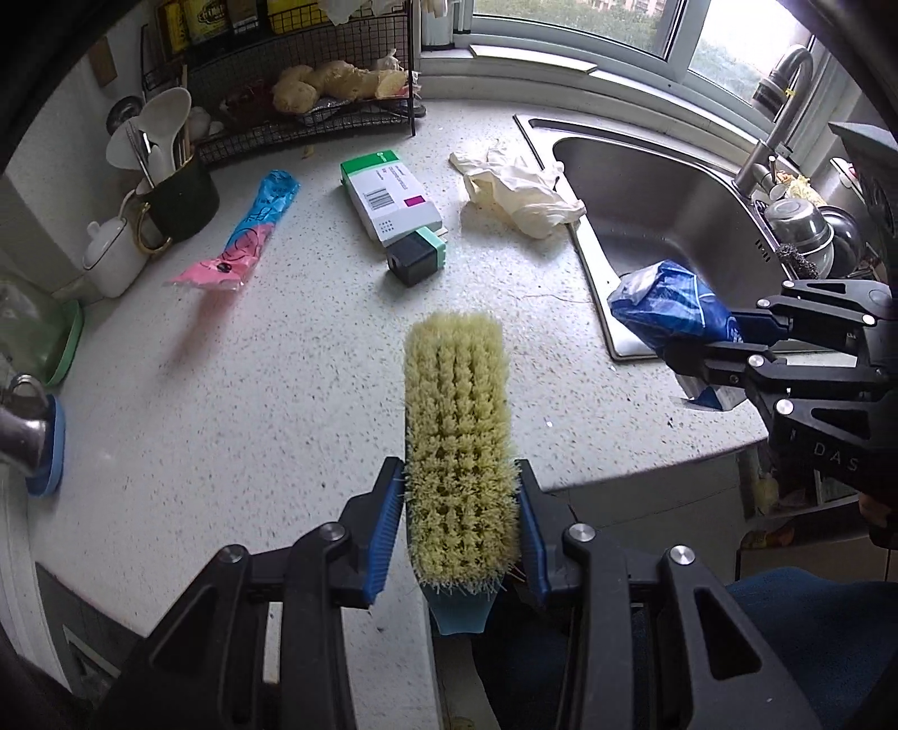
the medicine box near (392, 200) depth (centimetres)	27.3
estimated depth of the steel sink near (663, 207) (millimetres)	522
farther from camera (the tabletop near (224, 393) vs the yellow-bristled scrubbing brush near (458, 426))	tabletop
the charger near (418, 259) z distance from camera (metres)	0.246
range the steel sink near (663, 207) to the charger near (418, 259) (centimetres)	57.0
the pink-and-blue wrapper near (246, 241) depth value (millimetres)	263
